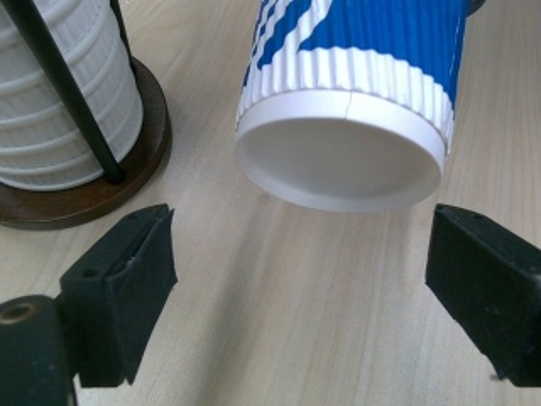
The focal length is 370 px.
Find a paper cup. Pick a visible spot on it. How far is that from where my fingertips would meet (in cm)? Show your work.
Where the fingertips would meet: at (297, 227), depth ~ 11.4 cm
Paper cup: at (345, 126), depth ~ 7.8 cm
Forward = object depth - fingertip depth = 7.8 - 11.4 = -3.6 cm
Right of the fingertips ~ 0.7 cm
Down from the fingertips ~ -2.4 cm
Total distance = sqrt(forward**2 + right**2 + down**2) = sqrt((-3.6)**2 + 0.7**2 + (-2.4)**2) = 4.4 cm
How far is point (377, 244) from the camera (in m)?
0.181
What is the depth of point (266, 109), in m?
0.084
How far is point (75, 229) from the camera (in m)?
0.164
